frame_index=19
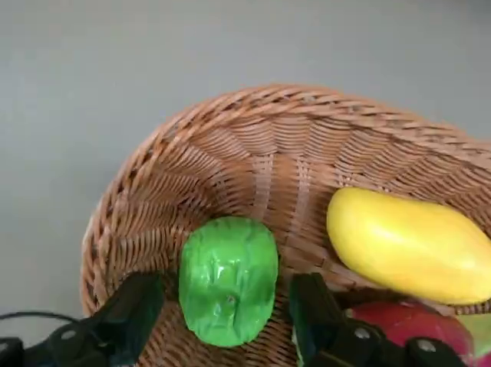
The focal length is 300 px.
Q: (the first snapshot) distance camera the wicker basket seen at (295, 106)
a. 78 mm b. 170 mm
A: b. 170 mm
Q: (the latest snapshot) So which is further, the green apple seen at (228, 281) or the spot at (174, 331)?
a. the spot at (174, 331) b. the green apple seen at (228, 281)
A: a. the spot at (174, 331)
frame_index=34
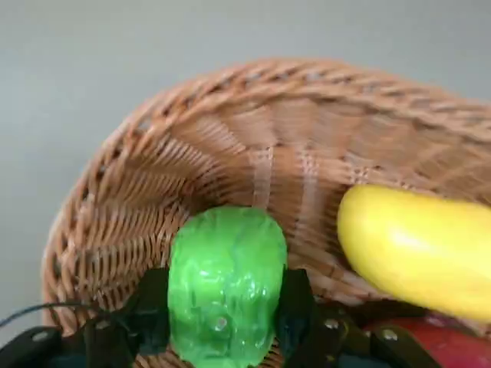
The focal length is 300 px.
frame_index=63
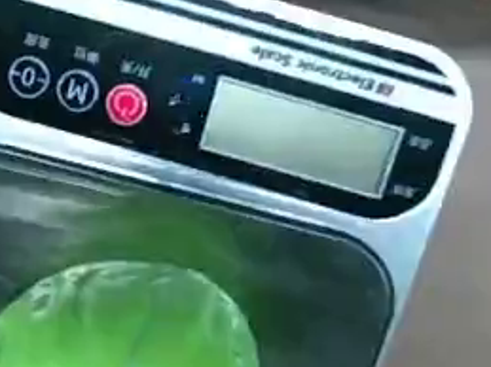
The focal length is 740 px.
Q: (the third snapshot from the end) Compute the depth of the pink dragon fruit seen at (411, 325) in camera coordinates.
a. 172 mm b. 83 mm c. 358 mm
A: a. 172 mm
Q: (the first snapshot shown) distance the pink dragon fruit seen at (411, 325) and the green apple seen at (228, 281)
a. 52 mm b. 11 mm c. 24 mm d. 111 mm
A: d. 111 mm
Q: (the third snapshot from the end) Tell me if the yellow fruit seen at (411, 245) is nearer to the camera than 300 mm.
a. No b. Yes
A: b. Yes
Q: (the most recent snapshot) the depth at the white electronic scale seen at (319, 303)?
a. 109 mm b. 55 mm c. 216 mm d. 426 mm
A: c. 216 mm
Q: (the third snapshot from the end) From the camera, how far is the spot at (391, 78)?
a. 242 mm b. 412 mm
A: a. 242 mm
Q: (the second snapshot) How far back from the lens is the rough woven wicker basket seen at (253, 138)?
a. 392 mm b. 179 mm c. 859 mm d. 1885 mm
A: b. 179 mm
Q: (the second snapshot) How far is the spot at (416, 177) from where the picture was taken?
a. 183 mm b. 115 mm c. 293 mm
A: a. 183 mm
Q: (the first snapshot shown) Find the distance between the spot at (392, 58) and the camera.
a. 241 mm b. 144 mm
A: a. 241 mm
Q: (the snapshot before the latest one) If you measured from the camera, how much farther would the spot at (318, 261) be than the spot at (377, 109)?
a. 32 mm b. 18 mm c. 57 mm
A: c. 57 mm
